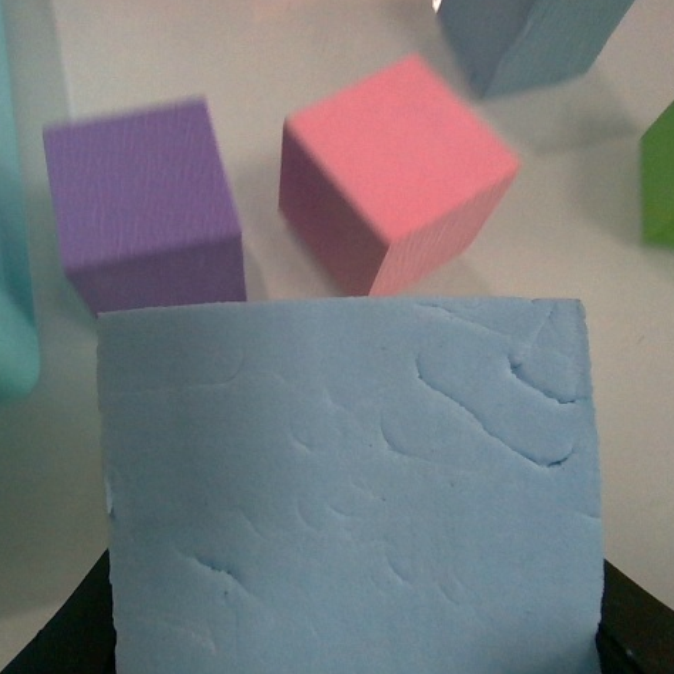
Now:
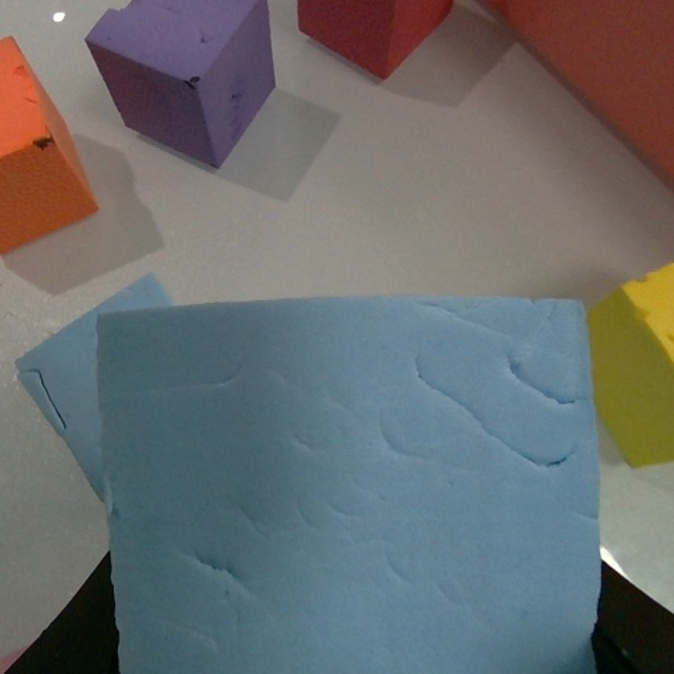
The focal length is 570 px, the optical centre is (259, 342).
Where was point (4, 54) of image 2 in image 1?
out of view
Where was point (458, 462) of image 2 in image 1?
moved
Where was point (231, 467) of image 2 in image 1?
moved
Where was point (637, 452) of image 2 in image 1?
out of view
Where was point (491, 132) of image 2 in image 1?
out of view
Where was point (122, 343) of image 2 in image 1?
moved
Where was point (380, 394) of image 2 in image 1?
moved
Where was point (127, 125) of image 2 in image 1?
out of view
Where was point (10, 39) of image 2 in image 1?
out of view
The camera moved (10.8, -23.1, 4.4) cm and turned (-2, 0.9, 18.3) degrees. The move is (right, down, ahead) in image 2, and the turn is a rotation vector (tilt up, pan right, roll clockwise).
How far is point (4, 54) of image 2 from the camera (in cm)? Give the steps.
In image 1: out of view, so can't triangulate
Estimated depth ≈ 24.0 cm
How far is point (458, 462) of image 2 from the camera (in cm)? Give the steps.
In image 1: it moved, so can't triangulate
Estimated depth ≈ 6.4 cm
